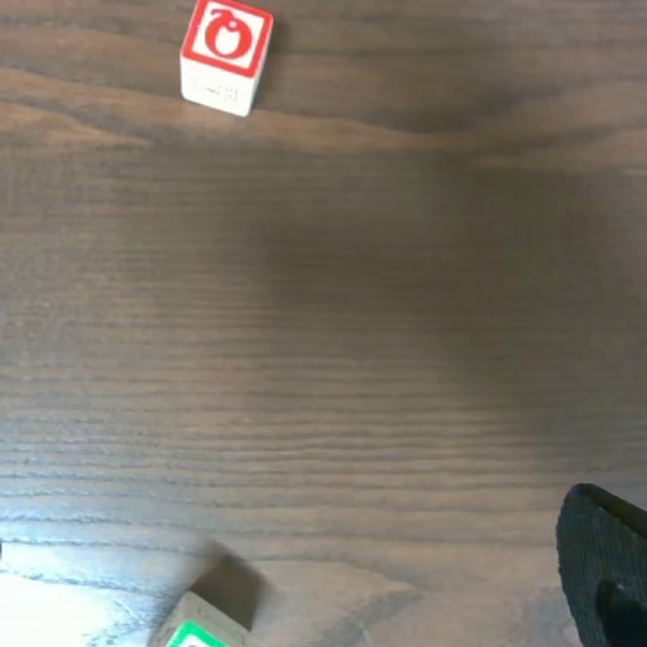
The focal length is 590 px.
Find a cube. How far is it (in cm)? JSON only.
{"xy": [227, 36], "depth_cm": 22.1}
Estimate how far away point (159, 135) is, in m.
0.24
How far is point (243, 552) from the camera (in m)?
0.22
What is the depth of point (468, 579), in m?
0.23
